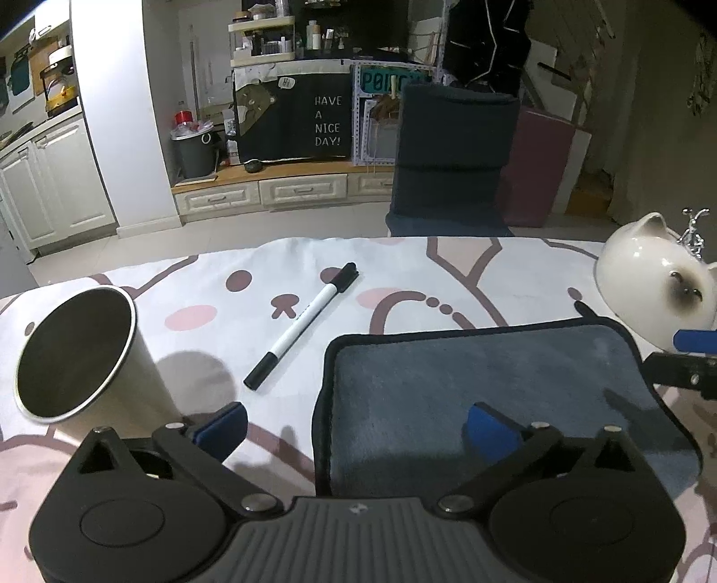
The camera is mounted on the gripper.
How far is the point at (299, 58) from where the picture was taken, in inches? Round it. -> 50 in.
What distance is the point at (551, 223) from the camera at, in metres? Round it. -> 1.92 m.
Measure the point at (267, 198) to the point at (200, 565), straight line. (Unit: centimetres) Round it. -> 189 cm.
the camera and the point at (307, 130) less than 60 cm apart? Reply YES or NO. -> NO.
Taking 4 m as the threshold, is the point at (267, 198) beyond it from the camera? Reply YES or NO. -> NO.
